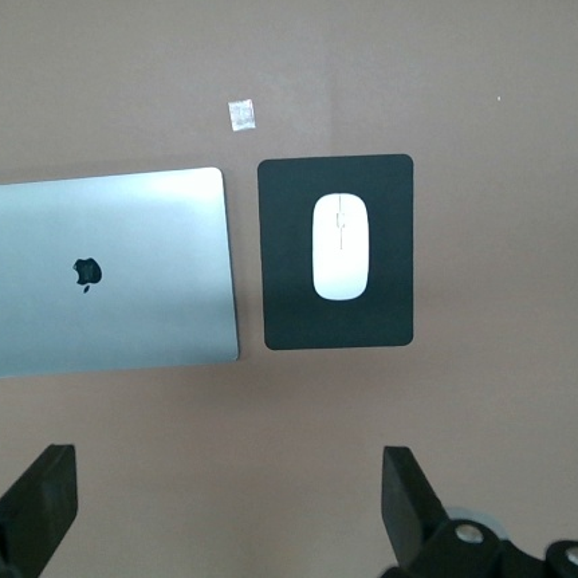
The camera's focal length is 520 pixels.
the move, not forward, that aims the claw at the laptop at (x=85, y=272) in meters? left by 0.181 meters; up by 0.016 meters
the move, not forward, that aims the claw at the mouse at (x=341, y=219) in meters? right by 0.092 meters; up by 0.073 meters
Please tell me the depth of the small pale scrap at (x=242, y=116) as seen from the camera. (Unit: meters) 0.538 meters
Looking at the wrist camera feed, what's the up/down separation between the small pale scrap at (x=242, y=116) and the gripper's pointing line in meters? up by 0.180 meters
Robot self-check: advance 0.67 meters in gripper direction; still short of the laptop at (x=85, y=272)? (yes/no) no
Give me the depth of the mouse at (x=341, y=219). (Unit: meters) 0.549 meters
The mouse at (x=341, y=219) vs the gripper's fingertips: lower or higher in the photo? higher
